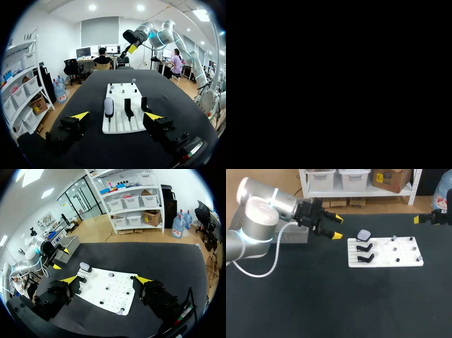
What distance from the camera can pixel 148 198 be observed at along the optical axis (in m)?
0.890

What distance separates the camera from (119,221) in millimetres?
1567

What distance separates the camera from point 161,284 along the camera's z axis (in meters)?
0.062

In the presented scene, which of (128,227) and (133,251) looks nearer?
(133,251)

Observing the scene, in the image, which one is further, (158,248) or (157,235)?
(157,235)

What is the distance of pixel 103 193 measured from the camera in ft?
3.781

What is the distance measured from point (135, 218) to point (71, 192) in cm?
410.3

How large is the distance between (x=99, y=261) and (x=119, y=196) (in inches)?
69.03

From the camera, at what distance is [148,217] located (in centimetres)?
125.9

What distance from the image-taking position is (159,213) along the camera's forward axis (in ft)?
3.674

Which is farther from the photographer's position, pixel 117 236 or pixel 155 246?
pixel 117 236

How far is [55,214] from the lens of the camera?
11.461 feet

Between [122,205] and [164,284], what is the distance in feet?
4.705

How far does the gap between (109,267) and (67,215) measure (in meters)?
5.435

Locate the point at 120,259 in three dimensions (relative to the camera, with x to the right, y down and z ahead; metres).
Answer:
(0.053, 0.038, 0.343)

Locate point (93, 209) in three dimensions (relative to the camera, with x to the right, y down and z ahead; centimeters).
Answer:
(-75.7, -216.3, 340.6)

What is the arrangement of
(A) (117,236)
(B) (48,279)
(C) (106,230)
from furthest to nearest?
(C) (106,230)
(A) (117,236)
(B) (48,279)

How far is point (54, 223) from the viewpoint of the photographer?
3460mm

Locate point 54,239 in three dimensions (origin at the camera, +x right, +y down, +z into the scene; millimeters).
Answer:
(-1216, -262, 1359)

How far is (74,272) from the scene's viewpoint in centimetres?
39.7

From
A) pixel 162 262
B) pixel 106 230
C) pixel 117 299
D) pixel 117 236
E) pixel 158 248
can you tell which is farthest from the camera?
pixel 106 230

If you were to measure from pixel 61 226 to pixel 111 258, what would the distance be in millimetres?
4344

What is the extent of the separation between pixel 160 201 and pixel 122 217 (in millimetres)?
1002
